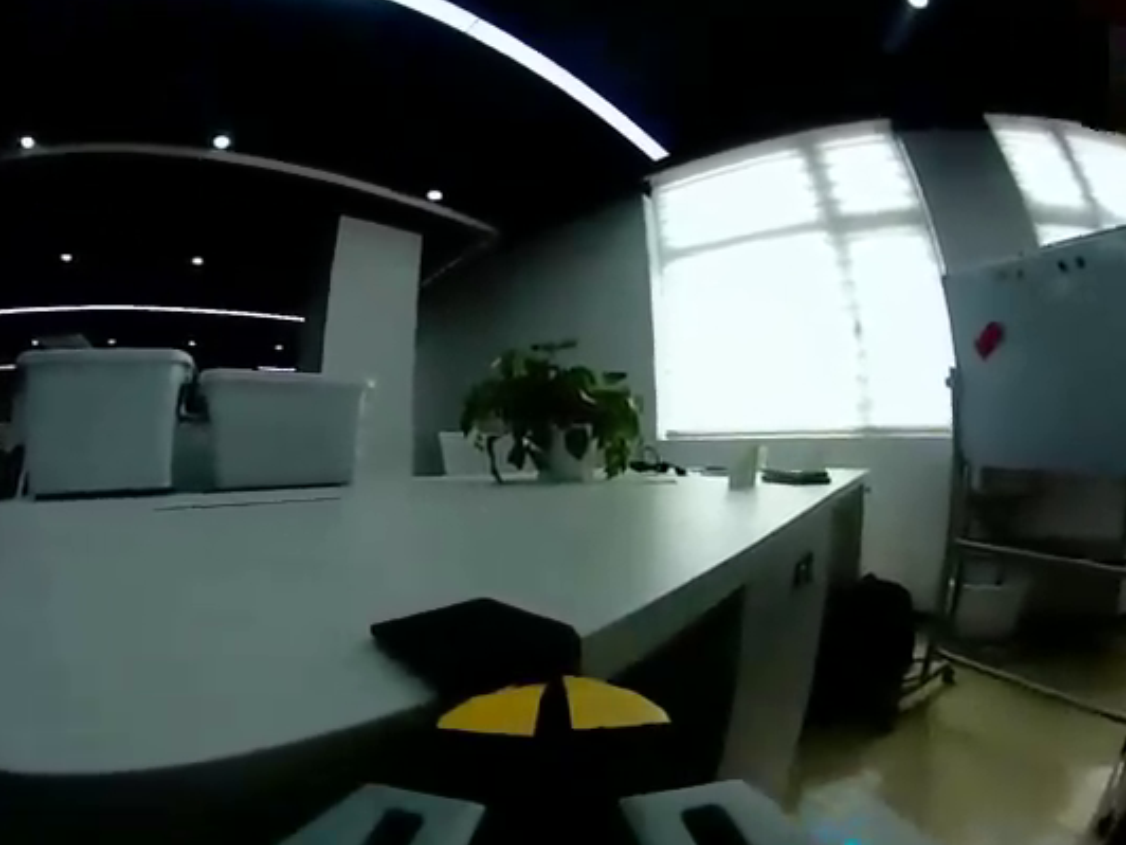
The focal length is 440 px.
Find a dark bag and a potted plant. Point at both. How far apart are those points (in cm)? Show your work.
Dark bag: pixel (866, 649), depth ≈ 100.9 cm
Potted plant: pixel (555, 409), depth ≈ 98.3 cm
Offset across the image ≈ 117.1 cm
Depth offset = 100.9 − 98.3 = 2.6 cm
Straight-line distance = √(offset across the image² + depth offset²) = √(117.1² + 2.6²) = 117.1 cm
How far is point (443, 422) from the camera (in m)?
4.44
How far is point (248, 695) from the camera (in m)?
0.09
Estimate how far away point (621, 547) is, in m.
0.28
